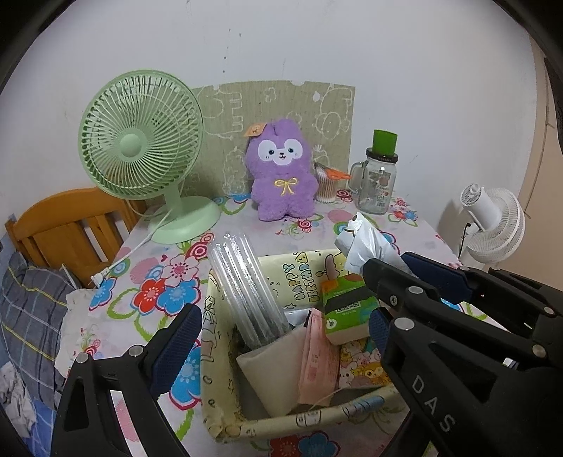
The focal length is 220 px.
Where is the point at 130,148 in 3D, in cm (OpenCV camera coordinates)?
(-21.3, -13.6, 22.2)

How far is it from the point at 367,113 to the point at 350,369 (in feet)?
1.771

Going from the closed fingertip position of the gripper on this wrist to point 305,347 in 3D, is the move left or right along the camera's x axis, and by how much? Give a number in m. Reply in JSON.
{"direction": "right", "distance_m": 0.020}

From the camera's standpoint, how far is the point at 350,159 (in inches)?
20.18

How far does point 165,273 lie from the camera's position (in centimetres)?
32.4

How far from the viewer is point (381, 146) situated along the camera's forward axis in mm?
374

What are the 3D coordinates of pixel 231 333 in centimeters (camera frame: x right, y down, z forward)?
(-5.3, 8.8, 20.0)

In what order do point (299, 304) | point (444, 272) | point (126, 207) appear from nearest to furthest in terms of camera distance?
point (444, 272) < point (299, 304) < point (126, 207)

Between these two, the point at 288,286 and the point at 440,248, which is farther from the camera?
the point at 440,248

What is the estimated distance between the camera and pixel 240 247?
0.616 ft

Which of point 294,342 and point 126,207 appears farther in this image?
point 126,207

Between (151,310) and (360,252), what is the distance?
291mm

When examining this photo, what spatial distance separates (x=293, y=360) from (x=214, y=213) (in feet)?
1.177

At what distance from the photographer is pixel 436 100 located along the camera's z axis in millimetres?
401

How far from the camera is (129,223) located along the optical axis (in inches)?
19.00

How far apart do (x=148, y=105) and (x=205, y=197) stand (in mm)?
288

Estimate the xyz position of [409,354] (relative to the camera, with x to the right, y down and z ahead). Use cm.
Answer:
(3.6, 3.1, 4.8)

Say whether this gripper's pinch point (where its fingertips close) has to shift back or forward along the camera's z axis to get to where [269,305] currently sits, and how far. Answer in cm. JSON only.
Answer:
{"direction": "forward", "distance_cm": 5.1}

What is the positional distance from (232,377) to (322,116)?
522mm

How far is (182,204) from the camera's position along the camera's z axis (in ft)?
1.487

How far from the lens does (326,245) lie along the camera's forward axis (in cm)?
37.8

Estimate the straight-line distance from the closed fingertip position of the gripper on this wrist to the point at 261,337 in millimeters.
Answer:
66

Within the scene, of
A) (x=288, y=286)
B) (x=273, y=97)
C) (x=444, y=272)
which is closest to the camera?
(x=444, y=272)

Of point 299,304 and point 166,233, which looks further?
point 166,233

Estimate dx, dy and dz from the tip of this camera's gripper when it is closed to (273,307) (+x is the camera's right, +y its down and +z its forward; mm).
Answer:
(-9, 19, 52)

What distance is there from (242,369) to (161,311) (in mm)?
175

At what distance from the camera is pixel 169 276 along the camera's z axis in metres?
0.318
